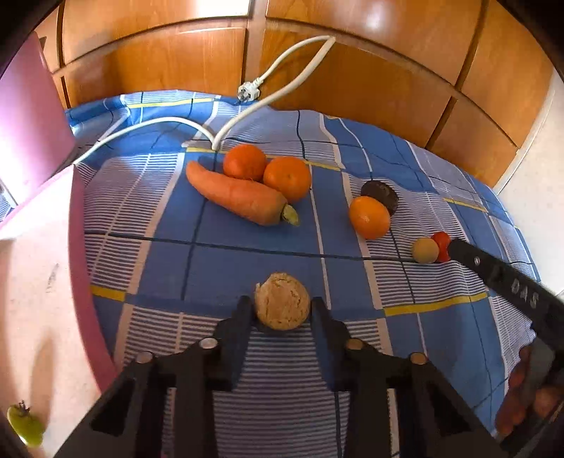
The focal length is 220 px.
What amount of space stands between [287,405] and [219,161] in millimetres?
203

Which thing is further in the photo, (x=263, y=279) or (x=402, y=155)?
(x=402, y=155)

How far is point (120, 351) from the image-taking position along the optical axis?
0.302ft

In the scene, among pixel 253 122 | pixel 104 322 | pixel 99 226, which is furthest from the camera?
pixel 253 122

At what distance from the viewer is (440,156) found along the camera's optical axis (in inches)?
14.30

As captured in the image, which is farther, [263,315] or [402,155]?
[402,155]

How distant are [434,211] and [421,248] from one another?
10.3cm

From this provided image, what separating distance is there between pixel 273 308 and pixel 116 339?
101mm

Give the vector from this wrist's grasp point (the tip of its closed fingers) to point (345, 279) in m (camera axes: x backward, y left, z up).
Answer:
(-0.021, -0.048, 0.010)

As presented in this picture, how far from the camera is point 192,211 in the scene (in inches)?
6.35

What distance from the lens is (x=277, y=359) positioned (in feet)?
0.368

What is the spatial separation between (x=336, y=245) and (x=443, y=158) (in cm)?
43.8

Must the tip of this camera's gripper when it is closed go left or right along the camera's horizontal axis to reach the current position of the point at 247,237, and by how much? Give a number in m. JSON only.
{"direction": "left", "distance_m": 0.024}

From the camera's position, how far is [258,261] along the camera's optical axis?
0.148 metres

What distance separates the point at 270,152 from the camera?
0.719ft

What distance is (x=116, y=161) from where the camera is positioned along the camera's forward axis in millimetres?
181

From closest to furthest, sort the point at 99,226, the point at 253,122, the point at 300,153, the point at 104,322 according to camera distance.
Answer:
the point at 104,322 → the point at 99,226 → the point at 300,153 → the point at 253,122

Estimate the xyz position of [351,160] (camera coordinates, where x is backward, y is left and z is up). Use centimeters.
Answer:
(-23.0, -8.4, 9.9)

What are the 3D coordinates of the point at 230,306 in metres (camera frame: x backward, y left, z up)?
(-0.126, 0.030, -0.037)

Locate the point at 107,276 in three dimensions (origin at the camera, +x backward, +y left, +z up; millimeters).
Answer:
(-116, 122, -22)

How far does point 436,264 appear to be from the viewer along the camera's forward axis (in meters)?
0.175

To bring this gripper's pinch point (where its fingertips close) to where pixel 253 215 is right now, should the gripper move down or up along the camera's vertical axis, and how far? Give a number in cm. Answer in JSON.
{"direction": "up", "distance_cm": 5.6}

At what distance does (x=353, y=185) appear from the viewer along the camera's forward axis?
211 millimetres

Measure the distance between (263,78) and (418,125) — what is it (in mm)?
308

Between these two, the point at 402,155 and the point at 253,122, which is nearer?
the point at 253,122

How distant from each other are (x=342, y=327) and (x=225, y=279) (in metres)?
0.079

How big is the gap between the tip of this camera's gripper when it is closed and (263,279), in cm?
1.9
